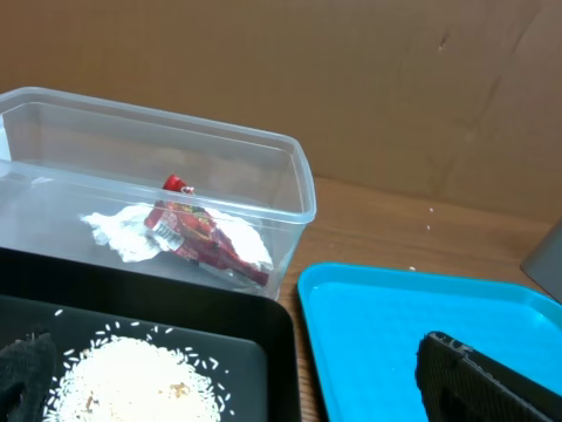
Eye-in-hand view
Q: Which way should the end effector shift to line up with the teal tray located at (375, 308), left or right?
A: Right.
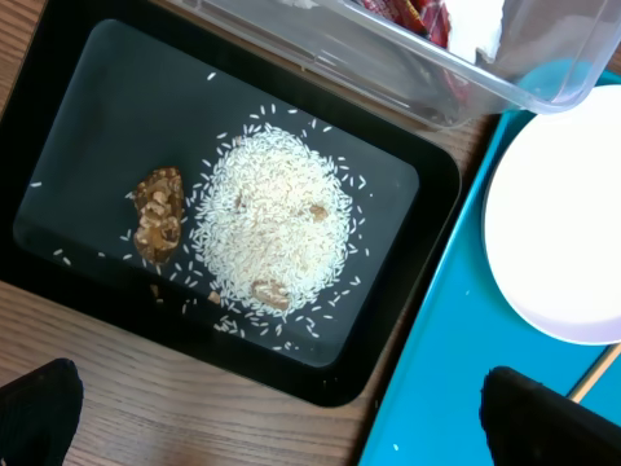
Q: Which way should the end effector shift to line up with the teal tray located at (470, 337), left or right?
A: Right.
